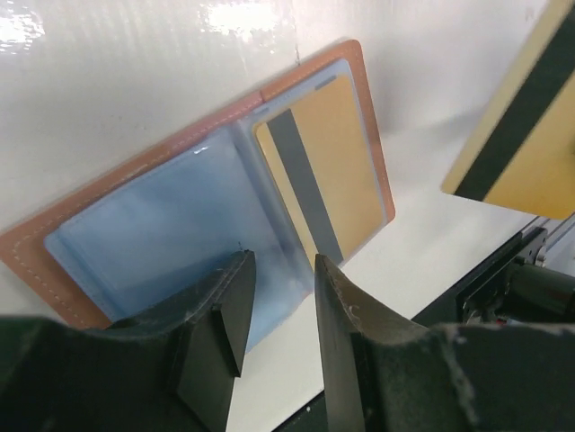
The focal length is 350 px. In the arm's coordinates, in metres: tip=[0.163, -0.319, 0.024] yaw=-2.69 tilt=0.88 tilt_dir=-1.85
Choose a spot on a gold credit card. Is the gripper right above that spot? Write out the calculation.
Gold credit card: at (312, 143)
Spot straight below the gripper: (267, 250)
Gap right in the image ≈ 0.023 m
Gap up in the image ≈ 0.045 m
Image right, in the arm's axes = (cos(yaw), sin(yaw)) = (cos(-2.69), sin(-2.69)) = (-0.900, -0.436)
Image up, in the arm's axes = (-sin(yaw), cos(yaw)) = (0.436, -0.900)
Move = gap right * image right + gap up * image up = 0.023 * (-0.900, -0.436) + 0.045 * (0.436, -0.900) = (-0.001, -0.051) m
New position = tip + move = (0.163, -0.319) + (-0.001, -0.051) = (0.162, -0.370) m
Distance to move = sqrt((-0.001)^2 + (-0.051)^2) = 0.051 m
Lined up (within 0.02 m)? 0.051 >= 0.02, so no
